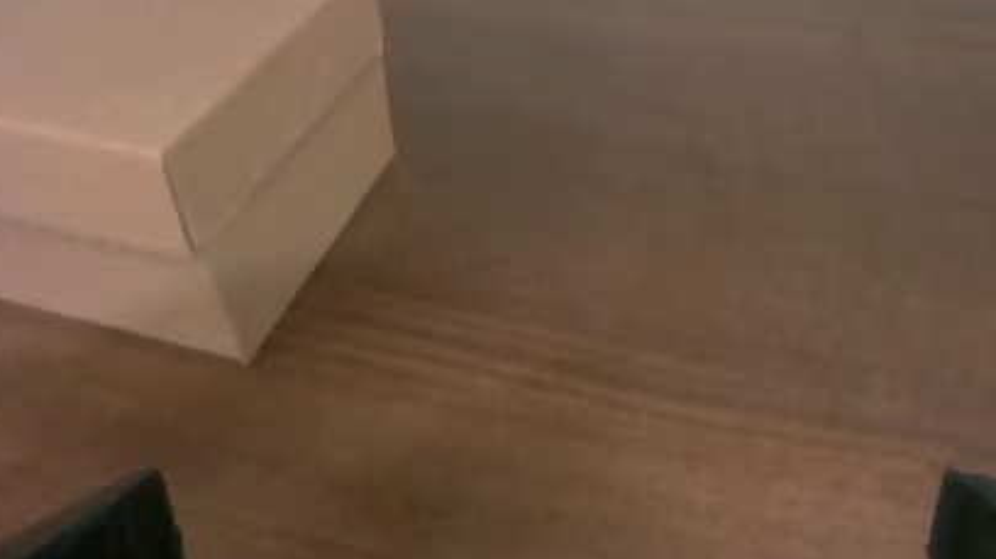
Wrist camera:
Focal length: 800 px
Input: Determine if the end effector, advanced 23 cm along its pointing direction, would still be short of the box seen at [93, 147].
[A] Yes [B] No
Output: B
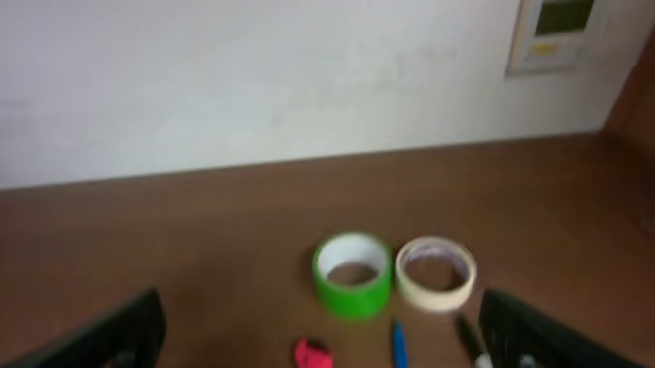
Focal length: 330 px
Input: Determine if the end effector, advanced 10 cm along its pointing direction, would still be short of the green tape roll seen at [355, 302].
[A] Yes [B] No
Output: A
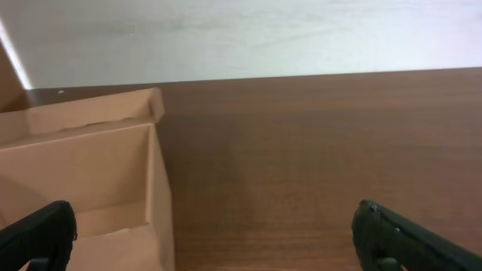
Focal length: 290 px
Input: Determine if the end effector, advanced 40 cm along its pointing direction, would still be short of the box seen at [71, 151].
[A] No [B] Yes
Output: A
